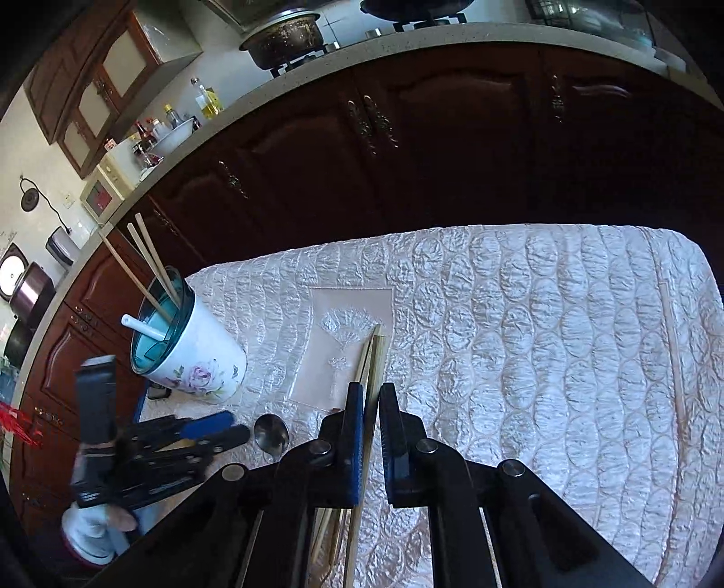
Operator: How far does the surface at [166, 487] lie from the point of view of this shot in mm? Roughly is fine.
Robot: roughly 127 mm
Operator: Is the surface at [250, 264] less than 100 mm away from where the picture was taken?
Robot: no
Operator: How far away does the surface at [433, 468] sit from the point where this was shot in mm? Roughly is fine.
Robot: roughly 69 mm
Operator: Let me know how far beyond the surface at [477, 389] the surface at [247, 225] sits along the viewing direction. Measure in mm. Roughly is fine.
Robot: roughly 577 mm
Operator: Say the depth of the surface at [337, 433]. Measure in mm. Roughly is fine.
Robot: roughly 87 mm
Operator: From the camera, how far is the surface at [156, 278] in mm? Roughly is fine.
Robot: roughly 266 mm
